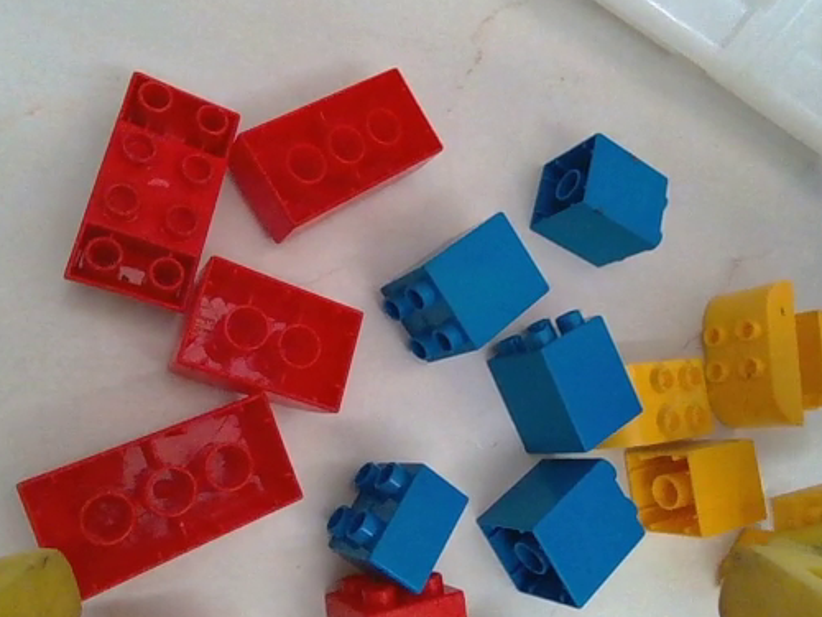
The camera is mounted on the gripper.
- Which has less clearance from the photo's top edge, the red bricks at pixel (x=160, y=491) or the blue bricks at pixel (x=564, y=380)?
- the blue bricks
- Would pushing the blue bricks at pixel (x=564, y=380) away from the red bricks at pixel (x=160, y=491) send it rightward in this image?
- yes
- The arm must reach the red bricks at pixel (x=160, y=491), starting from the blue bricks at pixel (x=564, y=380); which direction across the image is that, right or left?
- left
